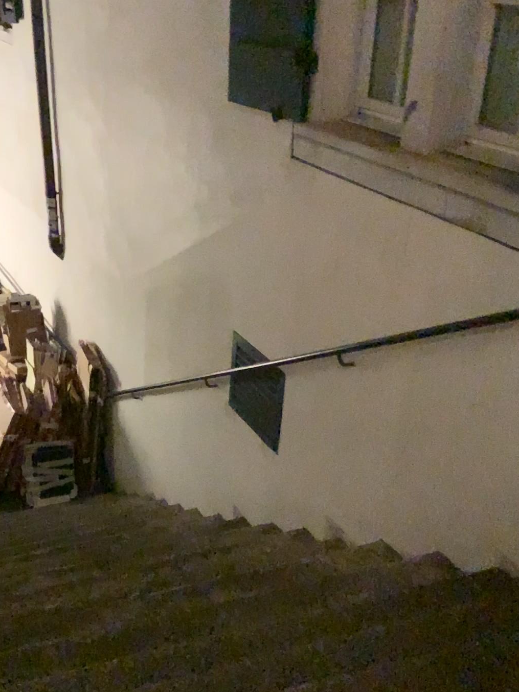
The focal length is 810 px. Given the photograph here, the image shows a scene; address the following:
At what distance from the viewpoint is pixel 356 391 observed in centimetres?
350

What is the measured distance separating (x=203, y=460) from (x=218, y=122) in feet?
6.51

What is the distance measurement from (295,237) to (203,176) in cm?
106

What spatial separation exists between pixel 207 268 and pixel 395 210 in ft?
5.86

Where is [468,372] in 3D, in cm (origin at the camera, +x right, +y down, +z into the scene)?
(72, 9, 285)

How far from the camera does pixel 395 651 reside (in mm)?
2090

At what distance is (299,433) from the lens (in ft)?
13.1

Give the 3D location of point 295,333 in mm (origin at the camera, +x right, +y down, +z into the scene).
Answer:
(169, -59, 3876)

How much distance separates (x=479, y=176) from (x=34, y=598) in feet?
7.66

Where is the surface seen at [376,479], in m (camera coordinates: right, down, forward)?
(0.49, 0.56, 3.43)

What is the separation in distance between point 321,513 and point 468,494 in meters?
1.07

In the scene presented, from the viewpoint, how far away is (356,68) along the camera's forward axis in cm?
341

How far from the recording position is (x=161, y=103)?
4778 mm

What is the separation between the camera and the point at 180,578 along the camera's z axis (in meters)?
3.30

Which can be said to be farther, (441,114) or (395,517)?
(395,517)

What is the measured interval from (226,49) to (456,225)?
1866mm

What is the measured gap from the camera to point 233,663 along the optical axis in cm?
214

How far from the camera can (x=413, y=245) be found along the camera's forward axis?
3.00 meters

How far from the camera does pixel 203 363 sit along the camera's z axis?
4840mm
